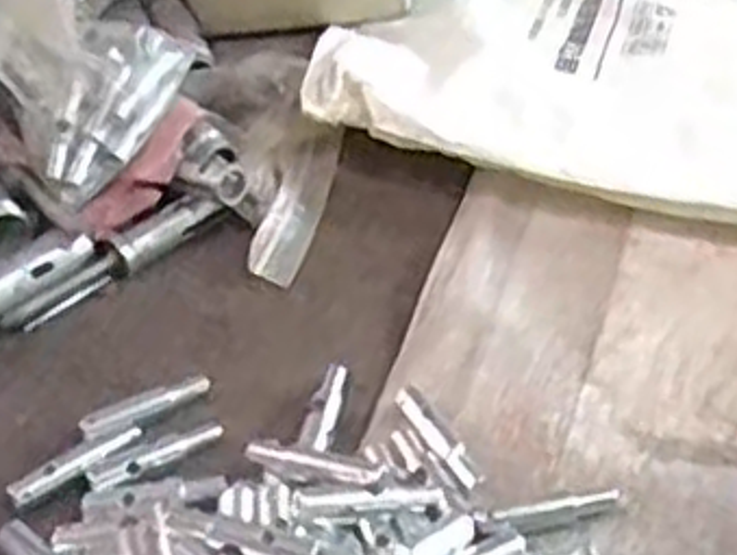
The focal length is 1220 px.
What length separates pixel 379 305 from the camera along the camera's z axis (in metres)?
0.527

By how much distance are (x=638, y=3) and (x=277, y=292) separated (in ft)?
0.909

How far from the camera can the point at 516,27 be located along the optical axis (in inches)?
25.91

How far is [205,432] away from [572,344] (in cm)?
15.0

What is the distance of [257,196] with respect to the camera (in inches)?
21.98

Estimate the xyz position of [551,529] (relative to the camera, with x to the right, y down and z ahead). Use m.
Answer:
(0.063, 0.087, 0.424)

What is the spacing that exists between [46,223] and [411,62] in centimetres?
20.0

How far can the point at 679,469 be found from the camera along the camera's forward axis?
17.44 inches

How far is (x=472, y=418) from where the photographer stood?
464mm

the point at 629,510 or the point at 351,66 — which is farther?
the point at 351,66

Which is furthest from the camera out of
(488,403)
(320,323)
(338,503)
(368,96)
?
(368,96)

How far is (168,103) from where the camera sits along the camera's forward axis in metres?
0.567

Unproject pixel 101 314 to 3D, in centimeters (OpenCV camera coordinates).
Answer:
(-11.6, 1.6, 53.4)

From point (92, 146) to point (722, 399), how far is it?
0.293m

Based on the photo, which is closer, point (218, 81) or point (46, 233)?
point (46, 233)

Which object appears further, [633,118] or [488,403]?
[633,118]

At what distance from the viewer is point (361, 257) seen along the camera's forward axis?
1.806ft

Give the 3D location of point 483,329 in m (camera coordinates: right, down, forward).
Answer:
(0.047, 0.021, 0.501)

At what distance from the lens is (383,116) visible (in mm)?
570

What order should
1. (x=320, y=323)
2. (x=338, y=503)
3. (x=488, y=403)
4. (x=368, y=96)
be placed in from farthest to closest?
(x=368, y=96) > (x=320, y=323) > (x=488, y=403) > (x=338, y=503)

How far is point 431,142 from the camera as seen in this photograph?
1.835 ft

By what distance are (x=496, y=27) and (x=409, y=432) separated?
28.0 centimetres

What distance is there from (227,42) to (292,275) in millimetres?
199
